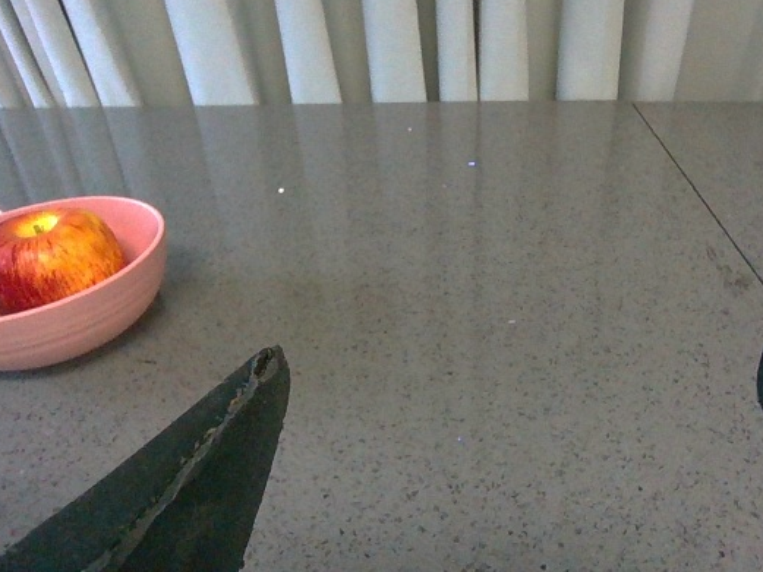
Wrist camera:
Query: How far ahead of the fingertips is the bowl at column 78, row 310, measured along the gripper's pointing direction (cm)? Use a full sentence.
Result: Along where the gripper points, the separation between its tips and the bowl at column 78, row 310 is 16.3 centimeters.
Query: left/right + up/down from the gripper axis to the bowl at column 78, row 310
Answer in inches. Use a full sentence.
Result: The in-plane displacement from the gripper axis to the bowl at column 78, row 310 amounts to 8.2 inches left and 4.7 inches down.
